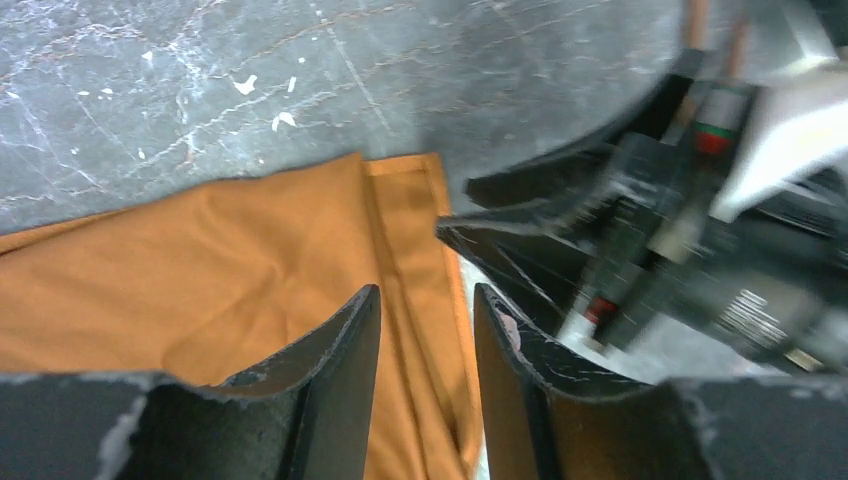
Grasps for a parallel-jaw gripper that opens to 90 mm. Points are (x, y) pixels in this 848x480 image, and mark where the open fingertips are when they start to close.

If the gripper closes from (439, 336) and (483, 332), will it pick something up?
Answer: Yes

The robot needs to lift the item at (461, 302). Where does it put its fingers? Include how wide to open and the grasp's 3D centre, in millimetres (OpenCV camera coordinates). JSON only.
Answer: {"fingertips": [[441, 337], [481, 332]], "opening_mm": 26, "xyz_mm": [19, 59, 271]}

